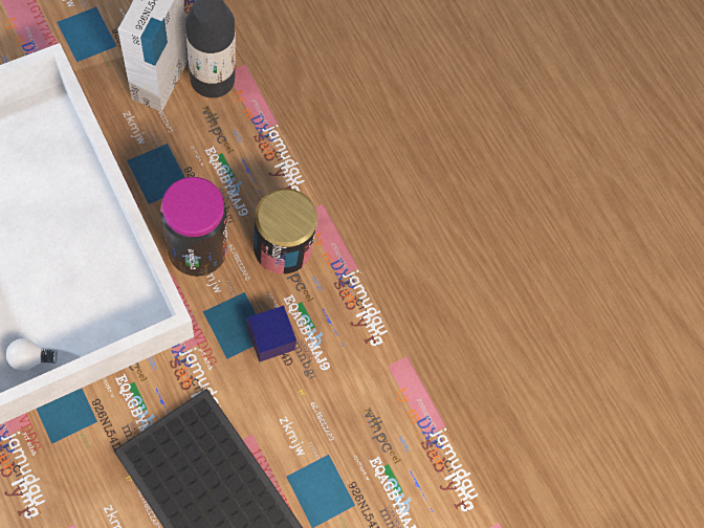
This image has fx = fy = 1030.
(1) Estimate the real-world distance between the box seen at 154,49 and the can seen at 284,231. A rough figure will do.
Solution: 0.3 m.
(2) Estimate the real-world distance between the surface at 260,400 and the bulb seen at 28,354. A rough figure will do.
Solution: 0.3 m.
(3) Estimate the real-world distance between the jar seen at 195,225 and the surface at 482,159. A rough figure will do.
Solution: 1.1 m.
(4) Estimate the real-world distance between the surface at 128,302 and the surface at 519,321. A rough figure will do.
Solution: 1.0 m.
(5) Estimate the real-world distance between the surface at 589,299 and the surface at 335,131. A rough figure will do.
Solution: 0.6 m.
(6) So how far away from us is the jar seen at 195,225 in this picture? A rough figure will do.
Solution: 1.2 m.
(7) What distance is the box seen at 154,49 from the camera at? A rough figure will do.
Solution: 1.2 m.
